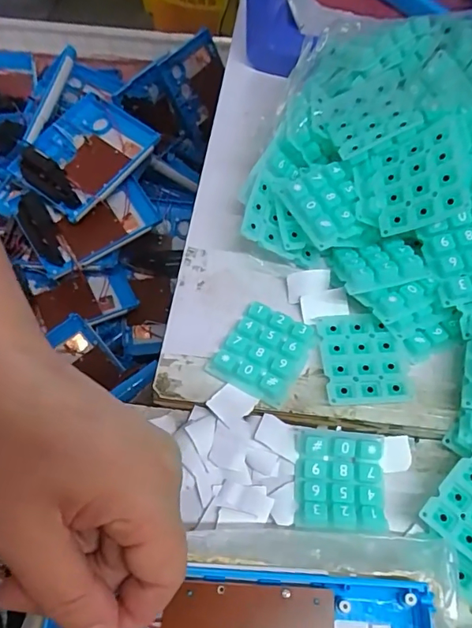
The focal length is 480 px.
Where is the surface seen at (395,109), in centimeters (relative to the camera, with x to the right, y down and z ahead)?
(10.1, -12.9, 31.4)

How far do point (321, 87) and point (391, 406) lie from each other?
0.225 m

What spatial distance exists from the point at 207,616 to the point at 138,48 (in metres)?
0.983

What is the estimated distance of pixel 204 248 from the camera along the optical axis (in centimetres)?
33.8

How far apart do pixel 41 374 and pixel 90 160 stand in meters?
0.537

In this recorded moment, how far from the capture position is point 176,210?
2.542ft

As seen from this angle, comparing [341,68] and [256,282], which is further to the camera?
[341,68]

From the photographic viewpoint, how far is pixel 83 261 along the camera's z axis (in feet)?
2.099

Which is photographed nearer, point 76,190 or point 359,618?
point 359,618

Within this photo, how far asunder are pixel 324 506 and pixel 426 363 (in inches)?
4.24

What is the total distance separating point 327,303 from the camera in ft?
1.006

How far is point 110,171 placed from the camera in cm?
65.1

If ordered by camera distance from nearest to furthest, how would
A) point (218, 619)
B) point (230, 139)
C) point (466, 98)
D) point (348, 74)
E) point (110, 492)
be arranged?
point (110, 492) → point (218, 619) → point (466, 98) → point (348, 74) → point (230, 139)

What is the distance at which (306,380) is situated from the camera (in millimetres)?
282

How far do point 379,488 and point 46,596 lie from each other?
0.564ft

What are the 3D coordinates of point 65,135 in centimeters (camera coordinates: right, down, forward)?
(-22.8, -23.8, 68.0)

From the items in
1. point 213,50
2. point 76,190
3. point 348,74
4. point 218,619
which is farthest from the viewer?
point 213,50

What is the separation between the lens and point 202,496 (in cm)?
25.7

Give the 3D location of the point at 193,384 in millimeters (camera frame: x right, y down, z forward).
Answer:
(-25, 42, 279)

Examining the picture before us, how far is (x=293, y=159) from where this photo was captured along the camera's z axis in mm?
332

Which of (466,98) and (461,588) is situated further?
(466,98)

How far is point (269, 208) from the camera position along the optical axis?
1.051 feet

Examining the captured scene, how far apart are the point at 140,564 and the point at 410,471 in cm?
16.5
